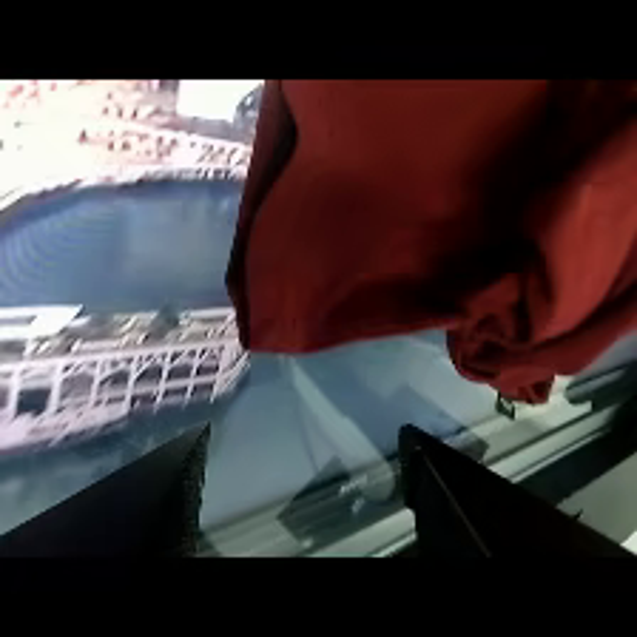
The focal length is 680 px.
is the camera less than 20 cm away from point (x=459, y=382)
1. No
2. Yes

1

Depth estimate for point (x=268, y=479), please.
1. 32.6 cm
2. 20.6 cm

1

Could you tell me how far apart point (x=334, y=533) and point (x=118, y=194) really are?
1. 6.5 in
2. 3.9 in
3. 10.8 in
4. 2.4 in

3

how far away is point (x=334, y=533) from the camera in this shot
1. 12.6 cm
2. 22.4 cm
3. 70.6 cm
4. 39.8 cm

4

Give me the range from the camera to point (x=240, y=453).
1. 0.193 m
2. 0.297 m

2

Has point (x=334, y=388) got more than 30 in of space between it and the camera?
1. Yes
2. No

2

